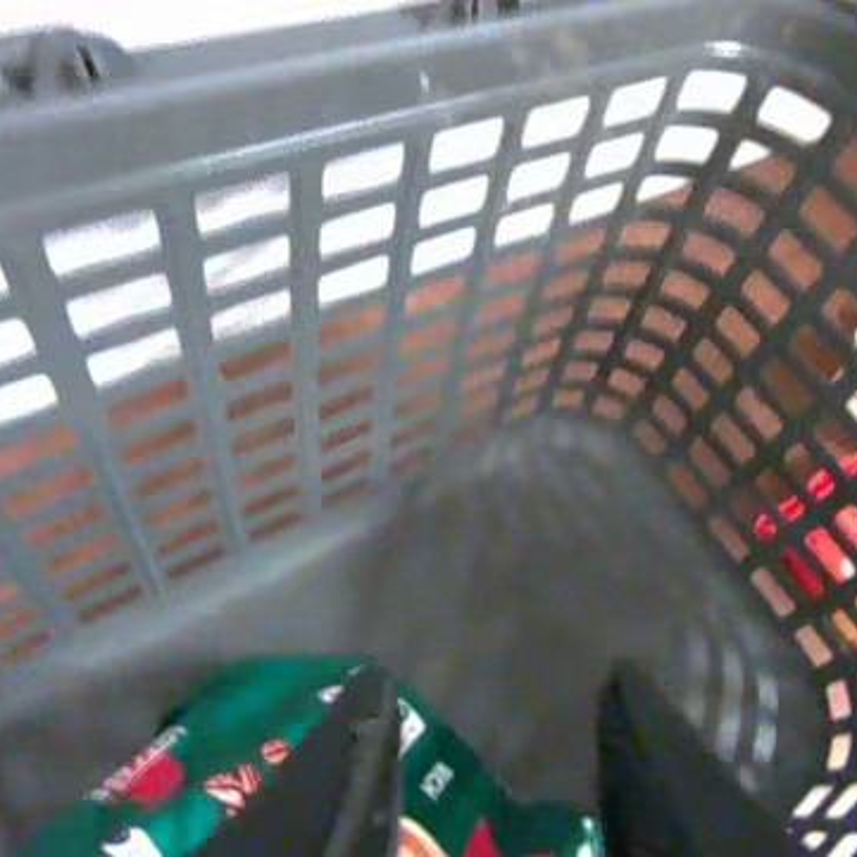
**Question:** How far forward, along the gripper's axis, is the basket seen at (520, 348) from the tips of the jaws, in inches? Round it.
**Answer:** Around 11 in

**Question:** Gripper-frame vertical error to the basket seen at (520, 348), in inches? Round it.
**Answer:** Down 2 in

